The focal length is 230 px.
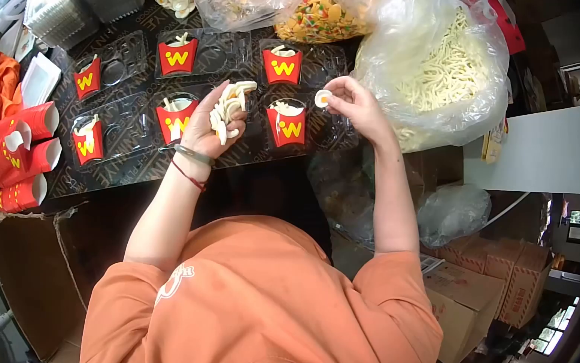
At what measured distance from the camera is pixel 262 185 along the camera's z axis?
0.613 m

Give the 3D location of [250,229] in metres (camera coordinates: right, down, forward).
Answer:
(-0.065, 0.080, 0.370)

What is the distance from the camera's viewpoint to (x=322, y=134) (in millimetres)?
469

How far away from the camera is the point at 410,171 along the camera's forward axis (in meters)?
0.817

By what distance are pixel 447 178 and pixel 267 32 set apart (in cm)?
129.6

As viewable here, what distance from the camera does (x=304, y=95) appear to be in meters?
0.452

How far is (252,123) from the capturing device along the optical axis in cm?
41.3

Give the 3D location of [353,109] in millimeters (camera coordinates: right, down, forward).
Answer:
(101, -112, 341)

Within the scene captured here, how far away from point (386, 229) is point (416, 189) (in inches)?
23.22

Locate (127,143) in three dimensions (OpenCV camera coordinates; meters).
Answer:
(-0.310, -0.070, 0.356)

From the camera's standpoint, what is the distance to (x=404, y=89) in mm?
450

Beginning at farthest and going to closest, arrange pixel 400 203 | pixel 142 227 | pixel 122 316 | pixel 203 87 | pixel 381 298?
pixel 203 87, pixel 400 203, pixel 142 227, pixel 381 298, pixel 122 316

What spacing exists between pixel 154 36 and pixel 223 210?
50.5 cm

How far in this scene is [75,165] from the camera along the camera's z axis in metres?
0.311

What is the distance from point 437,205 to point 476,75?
96.0 centimetres

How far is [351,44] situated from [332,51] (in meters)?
0.066

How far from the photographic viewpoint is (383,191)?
35.6cm

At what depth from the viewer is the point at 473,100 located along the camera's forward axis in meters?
0.367

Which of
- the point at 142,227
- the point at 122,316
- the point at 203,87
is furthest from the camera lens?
the point at 203,87

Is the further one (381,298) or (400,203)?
(400,203)

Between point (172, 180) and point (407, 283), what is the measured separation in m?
0.364

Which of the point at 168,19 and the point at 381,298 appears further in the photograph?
the point at 168,19

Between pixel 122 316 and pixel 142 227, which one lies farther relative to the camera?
pixel 142 227
